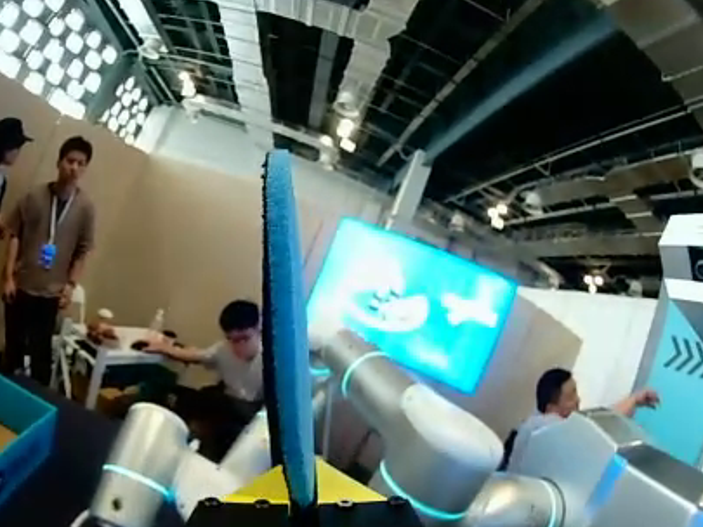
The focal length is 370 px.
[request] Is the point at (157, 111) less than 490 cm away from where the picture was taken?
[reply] No.
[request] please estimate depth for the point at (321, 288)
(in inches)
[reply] About 81.0 in.
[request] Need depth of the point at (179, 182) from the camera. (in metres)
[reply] About 2.403 m.
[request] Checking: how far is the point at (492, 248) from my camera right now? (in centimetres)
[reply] About 733.9 cm.
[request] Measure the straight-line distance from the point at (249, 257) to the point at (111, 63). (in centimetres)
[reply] About 508.2 cm.
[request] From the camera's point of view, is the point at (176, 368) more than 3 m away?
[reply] No.
